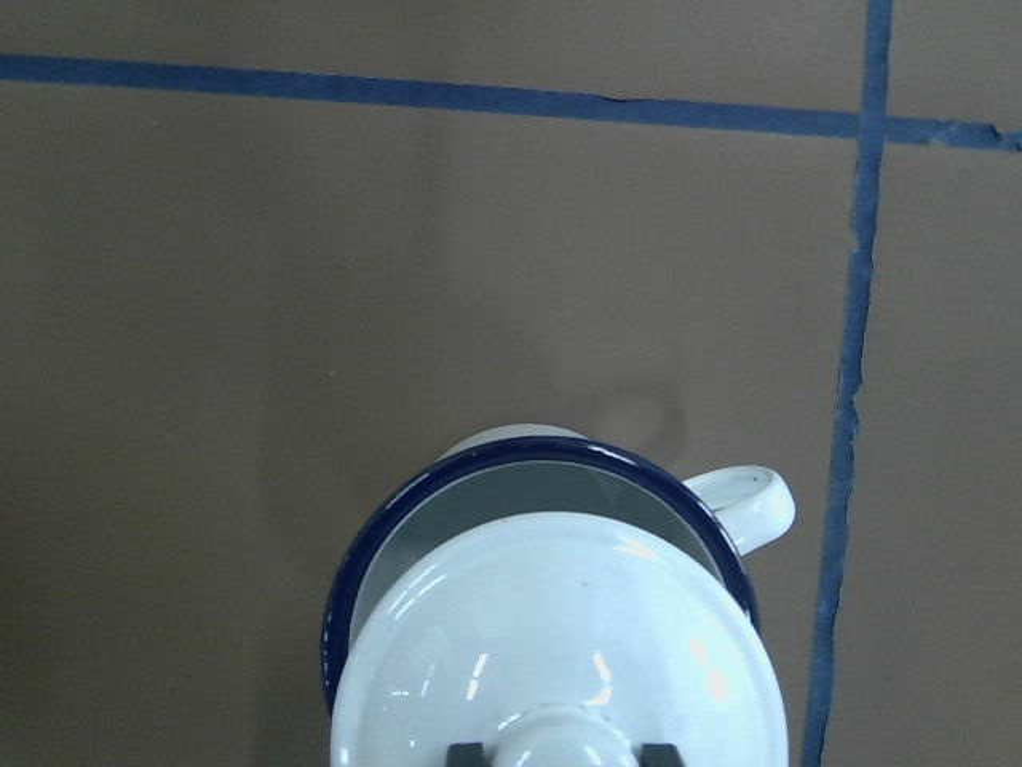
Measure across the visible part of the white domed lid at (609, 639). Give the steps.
Real size ≈ 8.1 cm
Endpoints: (358, 639), (759, 639)
Apparent size = 759 - 358 = 401 px
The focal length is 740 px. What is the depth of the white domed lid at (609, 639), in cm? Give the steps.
Distance from the camera = focal length * real size / apparent size = 740 * 8.1 / 401 = 14.9 cm
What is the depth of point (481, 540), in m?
0.146
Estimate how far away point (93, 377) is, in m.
0.285
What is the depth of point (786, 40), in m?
0.280
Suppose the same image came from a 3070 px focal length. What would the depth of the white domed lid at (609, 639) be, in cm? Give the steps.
Distance from the camera = focal length * real size / apparent size = 3070 * 8.1 / 401 = 62.0 cm
